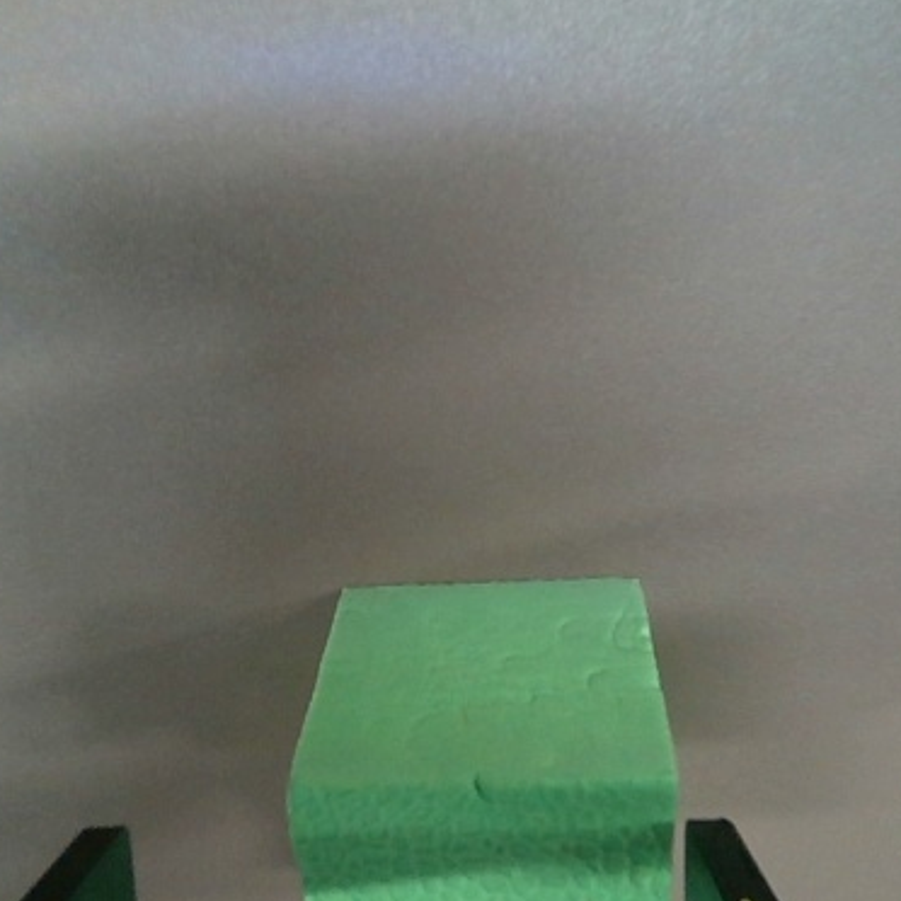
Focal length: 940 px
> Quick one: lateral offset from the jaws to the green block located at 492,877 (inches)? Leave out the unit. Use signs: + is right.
0.5
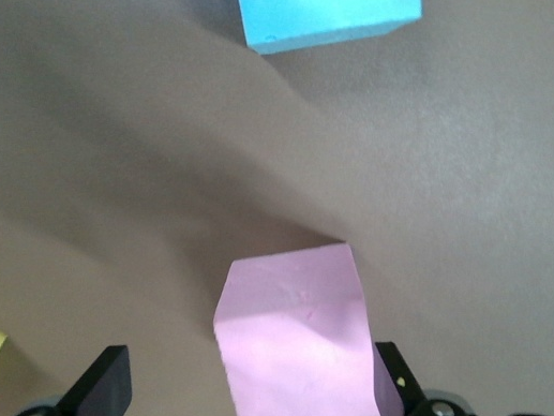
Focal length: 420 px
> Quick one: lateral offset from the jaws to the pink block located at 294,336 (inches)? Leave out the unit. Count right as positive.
0.7
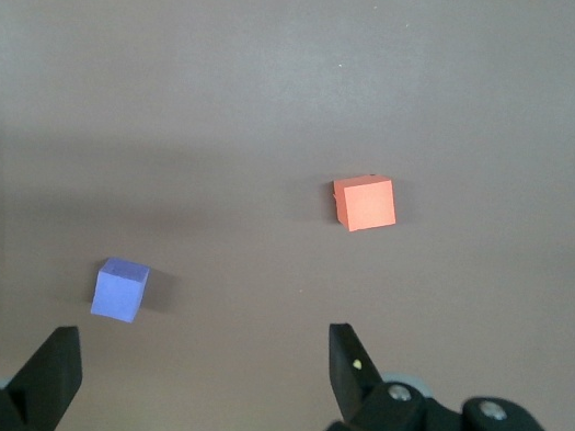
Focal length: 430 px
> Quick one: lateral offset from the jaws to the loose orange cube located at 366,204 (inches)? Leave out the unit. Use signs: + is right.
7.3
